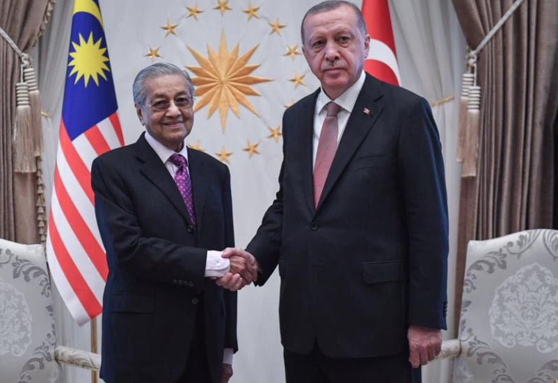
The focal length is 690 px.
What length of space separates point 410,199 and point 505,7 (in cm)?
198

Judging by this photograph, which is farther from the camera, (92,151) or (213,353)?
(92,151)

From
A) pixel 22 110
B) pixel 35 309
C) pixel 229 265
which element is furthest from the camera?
pixel 22 110

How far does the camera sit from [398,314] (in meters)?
1.84

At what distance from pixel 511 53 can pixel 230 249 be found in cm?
202

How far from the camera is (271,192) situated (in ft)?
12.0

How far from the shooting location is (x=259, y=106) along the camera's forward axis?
11.9 feet

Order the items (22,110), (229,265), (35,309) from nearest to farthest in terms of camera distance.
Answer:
(229,265) → (35,309) → (22,110)

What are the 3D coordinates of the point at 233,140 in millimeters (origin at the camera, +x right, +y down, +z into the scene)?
(-242, -273, 3644)

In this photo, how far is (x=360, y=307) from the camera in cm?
183

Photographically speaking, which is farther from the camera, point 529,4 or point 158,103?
point 529,4

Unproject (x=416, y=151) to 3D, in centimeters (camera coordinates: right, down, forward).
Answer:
(36, -10, 182)

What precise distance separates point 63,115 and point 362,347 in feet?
6.25

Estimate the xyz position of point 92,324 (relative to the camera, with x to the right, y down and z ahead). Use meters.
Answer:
(-0.88, 0.63, 3.22)

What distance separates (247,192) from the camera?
3663mm

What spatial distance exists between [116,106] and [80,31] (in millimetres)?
377

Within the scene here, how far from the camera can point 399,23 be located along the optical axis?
3644 millimetres

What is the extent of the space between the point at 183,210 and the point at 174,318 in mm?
316

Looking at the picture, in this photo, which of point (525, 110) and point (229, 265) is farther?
point (525, 110)

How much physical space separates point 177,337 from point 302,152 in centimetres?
65

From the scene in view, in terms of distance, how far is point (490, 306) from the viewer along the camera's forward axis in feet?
8.97

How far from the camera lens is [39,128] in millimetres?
3252

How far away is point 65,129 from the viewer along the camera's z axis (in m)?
3.08
